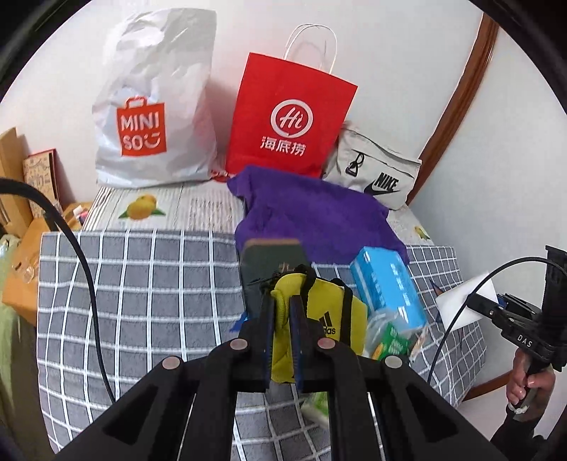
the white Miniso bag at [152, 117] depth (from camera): 240 mm
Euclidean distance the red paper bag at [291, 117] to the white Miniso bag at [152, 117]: 261 mm
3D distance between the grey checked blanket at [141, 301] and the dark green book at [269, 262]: 173 mm
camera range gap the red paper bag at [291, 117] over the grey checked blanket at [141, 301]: 150 mm
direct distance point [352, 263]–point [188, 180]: 360 mm
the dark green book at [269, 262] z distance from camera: 259 mm
